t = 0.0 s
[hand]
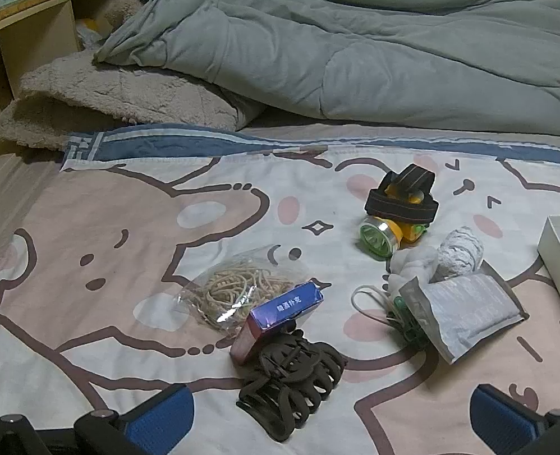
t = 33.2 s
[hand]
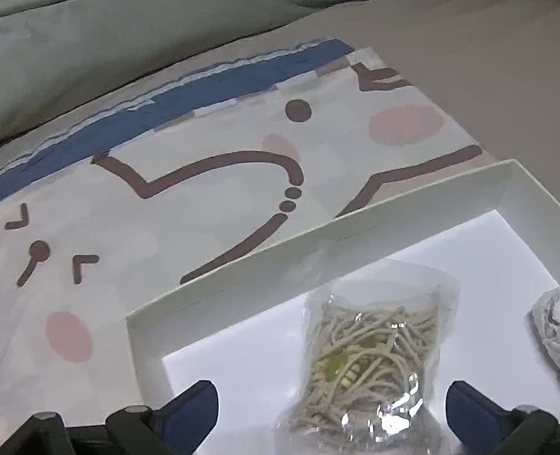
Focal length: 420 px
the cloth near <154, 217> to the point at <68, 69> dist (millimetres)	266
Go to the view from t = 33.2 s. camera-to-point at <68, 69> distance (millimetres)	425
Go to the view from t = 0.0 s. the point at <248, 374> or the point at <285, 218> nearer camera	point at <248, 374>
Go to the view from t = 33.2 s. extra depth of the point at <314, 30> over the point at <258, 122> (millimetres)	144
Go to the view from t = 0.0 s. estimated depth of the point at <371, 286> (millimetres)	412
